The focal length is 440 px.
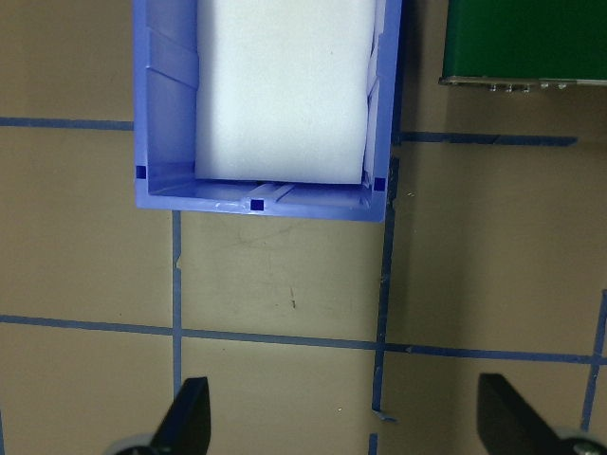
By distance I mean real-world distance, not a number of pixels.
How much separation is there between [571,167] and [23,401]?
27.73 inches

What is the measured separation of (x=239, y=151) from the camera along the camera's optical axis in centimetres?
44.4

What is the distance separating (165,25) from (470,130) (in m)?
0.306

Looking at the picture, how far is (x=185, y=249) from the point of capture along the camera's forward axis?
0.503 meters

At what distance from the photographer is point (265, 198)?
1.130 feet

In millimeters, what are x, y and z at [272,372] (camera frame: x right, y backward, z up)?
(-41, -520, -171)

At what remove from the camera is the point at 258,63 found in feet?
1.409

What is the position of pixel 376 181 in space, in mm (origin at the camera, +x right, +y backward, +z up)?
(52, -335, 35)

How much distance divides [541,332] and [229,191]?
369 millimetres

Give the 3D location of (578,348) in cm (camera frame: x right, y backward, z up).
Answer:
(29.7, -48.1, -13.3)

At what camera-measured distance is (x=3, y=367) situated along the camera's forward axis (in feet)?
1.816

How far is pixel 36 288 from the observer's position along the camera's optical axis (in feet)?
1.737

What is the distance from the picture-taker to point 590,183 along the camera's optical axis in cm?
44.9

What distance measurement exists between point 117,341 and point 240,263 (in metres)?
0.186

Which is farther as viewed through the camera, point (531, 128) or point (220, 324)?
point (220, 324)

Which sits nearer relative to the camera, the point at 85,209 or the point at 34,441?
the point at 85,209

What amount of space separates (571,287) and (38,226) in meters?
0.605

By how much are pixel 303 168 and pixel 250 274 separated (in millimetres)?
141

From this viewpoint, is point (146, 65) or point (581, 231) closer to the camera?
point (146, 65)

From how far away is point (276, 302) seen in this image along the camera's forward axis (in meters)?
0.505

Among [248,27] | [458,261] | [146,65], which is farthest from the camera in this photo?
[458,261]

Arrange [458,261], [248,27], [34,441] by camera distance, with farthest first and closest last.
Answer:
[34,441], [458,261], [248,27]

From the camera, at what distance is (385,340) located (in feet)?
1.641
